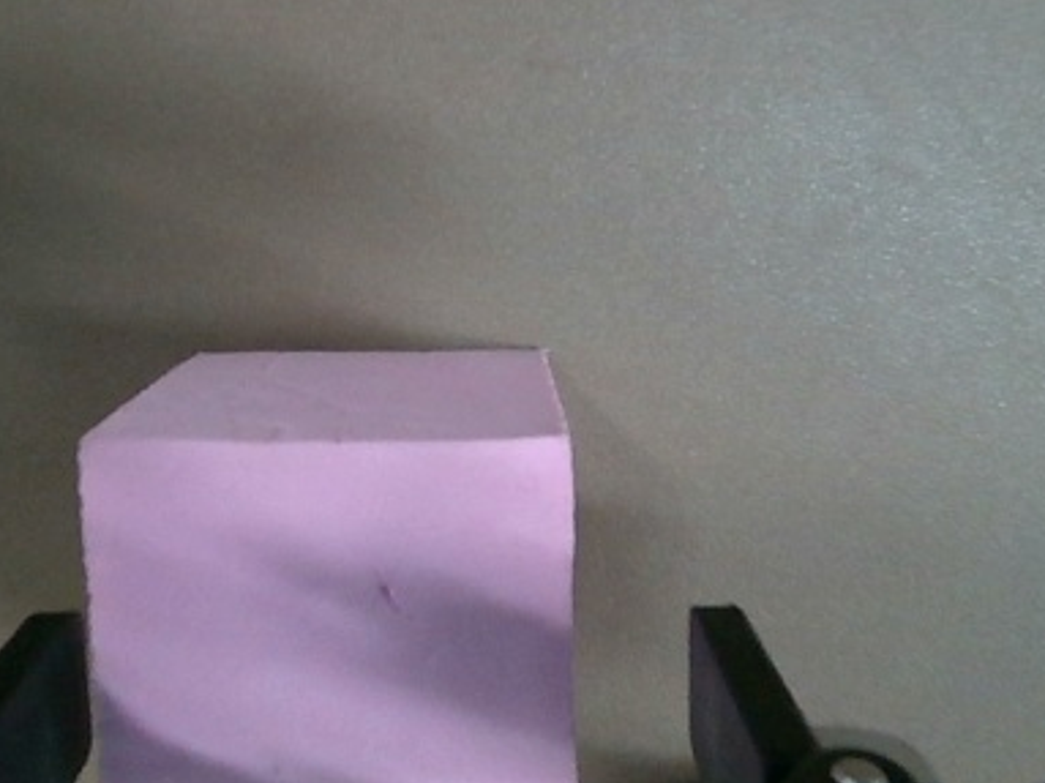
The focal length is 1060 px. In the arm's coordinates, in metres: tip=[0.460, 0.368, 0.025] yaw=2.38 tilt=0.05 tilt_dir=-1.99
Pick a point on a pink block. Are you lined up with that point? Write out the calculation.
Pink block: at (328, 538)
Where the gripper would land: (390, 625)
Error right in the image ~ -0.004 m
Error up in the image ~ 0.026 m
Image right, in the arm's axes = (cos(yaw), sin(yaw)) = (cos(2.38), sin(2.38)) = (-0.724, 0.690)
Image up, in the arm's axes = (-sin(yaw), cos(yaw)) = (-0.690, -0.724)
Move = error right * image right + error up * image up = -0.004 * (-0.724, 0.690) + 0.026 * (-0.690, -0.724) = (-0.015, -0.022) m
Target = tip + move = (0.460, 0.368) + (-0.015, -0.022) = (0.445, 0.346) m
Distance to move = sqrt((-0.015)**2 + (-0.022)**2) = 0.027 m
Lined up (within 0.02 m)? 0.027 >= 0.02, so no
